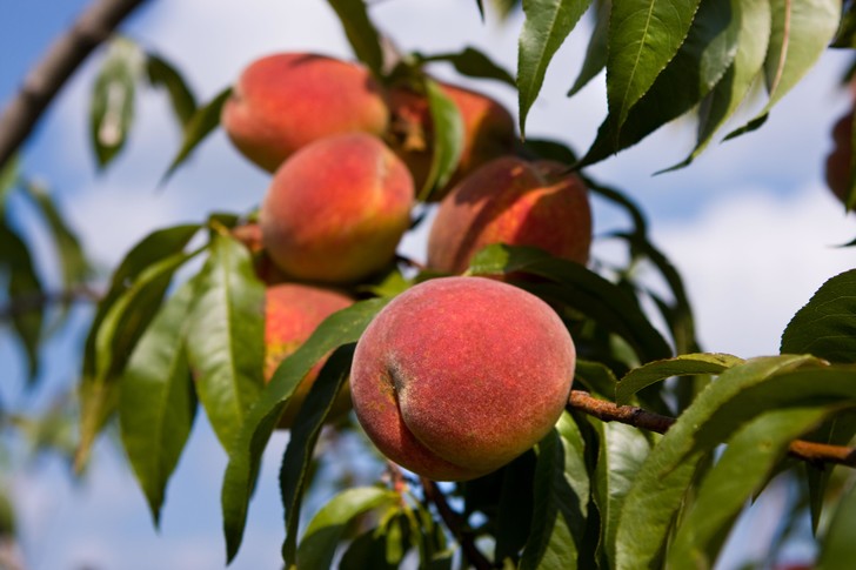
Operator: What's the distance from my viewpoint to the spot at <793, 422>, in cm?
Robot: about 38.5 cm
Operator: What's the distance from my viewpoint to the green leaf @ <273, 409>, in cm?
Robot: about 51.6 cm
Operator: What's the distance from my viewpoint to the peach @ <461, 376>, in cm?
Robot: about 46.9 cm
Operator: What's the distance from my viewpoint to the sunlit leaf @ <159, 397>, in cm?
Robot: about 63.1 cm
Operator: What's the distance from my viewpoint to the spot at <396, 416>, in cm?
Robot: about 48.7 cm
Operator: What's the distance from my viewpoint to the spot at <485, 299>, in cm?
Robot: about 48.8 cm
